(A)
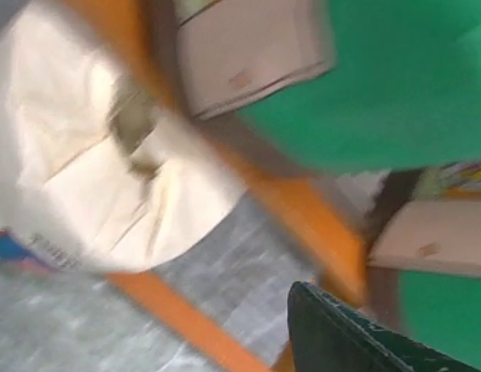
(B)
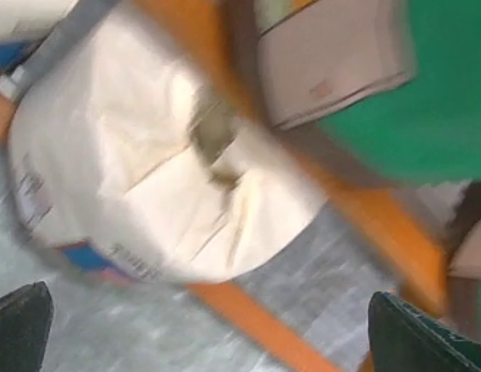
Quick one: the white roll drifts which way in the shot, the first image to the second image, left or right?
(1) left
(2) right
(2) right
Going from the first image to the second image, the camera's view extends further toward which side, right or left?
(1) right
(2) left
(2) left
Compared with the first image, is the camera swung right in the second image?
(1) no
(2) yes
(1) no
